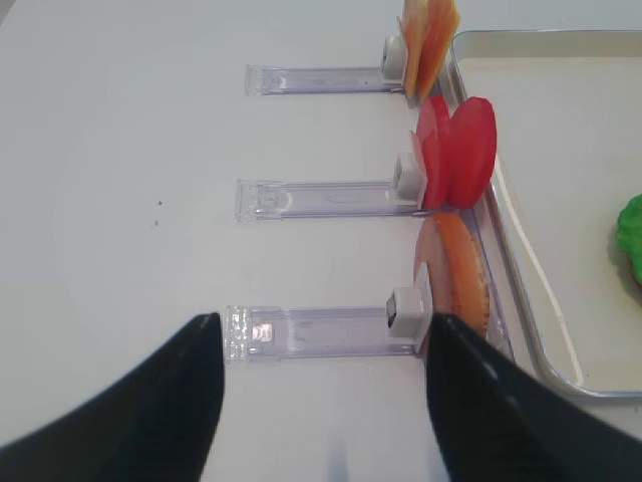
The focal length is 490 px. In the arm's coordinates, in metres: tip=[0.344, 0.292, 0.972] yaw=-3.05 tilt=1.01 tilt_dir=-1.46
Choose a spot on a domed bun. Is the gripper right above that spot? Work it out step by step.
Domed bun: pixel (459, 276)
Spot straight below the gripper: (332, 477)
Error right in the picture ≈ 0.067 m
Error up in the picture ≈ 0.075 m
Picture right, in the arm's axes = (cos(yaw), sin(yaw)) = (cos(-3.05), sin(-3.05)) = (-0.996, -0.091)
Picture up, in the arm's axes = (-sin(yaw), cos(yaw)) = (0.091, -0.996)
Move = error right × picture right + error up × picture up = 0.067 × (-0.996, -0.091) + 0.075 × (0.091, -0.996) = (-0.060, -0.081) m
New position = tip + move = (0.344, 0.292) + (-0.060, -0.081) = (0.284, 0.211) m
Length of the move = √((-0.060)² + (-0.081)²) = 0.101 m
Lined up (within 0.02 m)? 0.101 ≥ 0.02, so no
